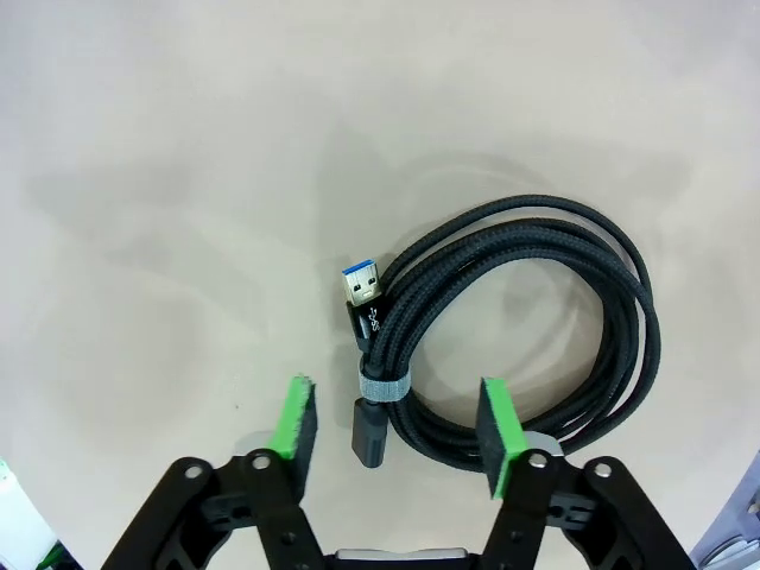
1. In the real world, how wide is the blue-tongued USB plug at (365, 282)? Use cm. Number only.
1.3
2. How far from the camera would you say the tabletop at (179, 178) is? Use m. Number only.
0.147
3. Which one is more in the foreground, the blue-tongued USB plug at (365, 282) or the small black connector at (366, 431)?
blue-tongued USB plug
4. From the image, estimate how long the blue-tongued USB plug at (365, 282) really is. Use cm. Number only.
2.8
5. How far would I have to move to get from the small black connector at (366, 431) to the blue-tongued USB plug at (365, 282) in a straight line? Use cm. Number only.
6.4
